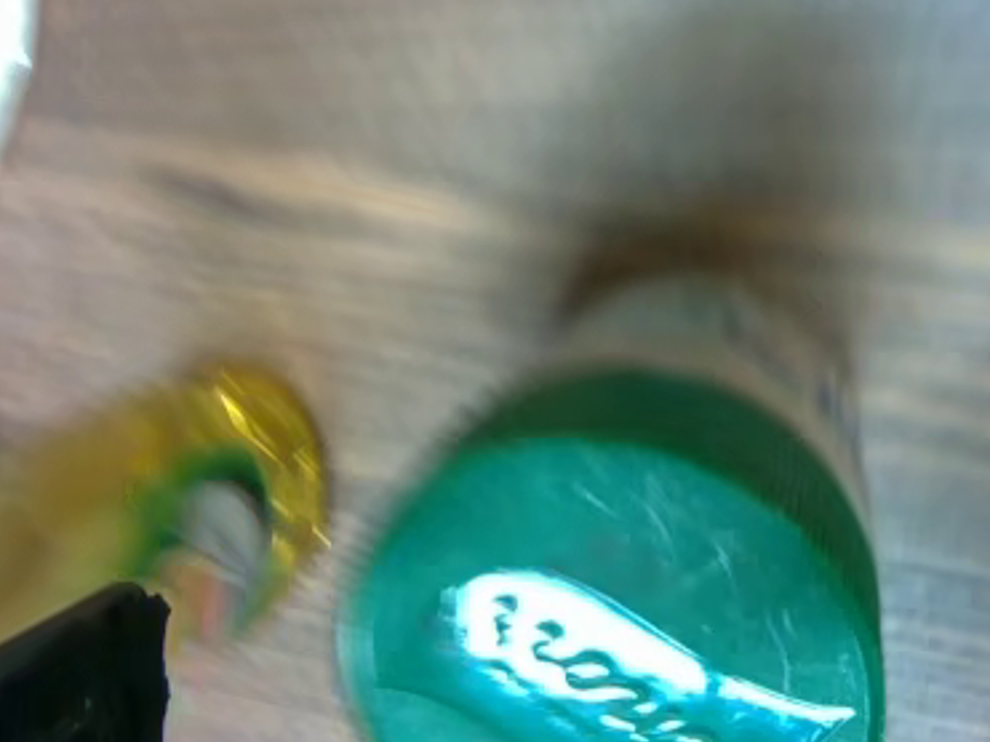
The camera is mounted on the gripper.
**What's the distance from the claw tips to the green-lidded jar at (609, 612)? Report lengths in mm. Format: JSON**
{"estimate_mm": 8}

